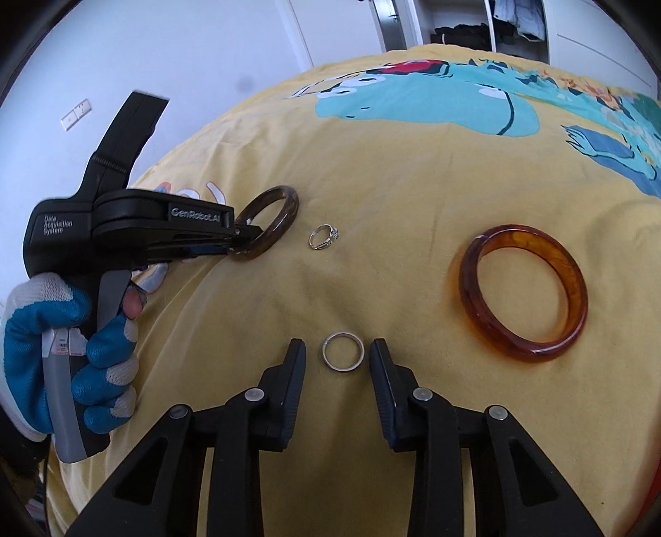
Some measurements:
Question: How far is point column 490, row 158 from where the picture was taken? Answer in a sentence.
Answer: Point column 490, row 158 lies at roughly 6.1 inches from the camera.

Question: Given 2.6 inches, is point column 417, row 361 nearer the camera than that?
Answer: No.

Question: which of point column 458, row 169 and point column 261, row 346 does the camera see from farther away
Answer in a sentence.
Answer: Ranking point column 458, row 169 and point column 261, row 346 by depth, the farther comes out as point column 458, row 169.

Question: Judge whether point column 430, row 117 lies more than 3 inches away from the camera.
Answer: Yes.

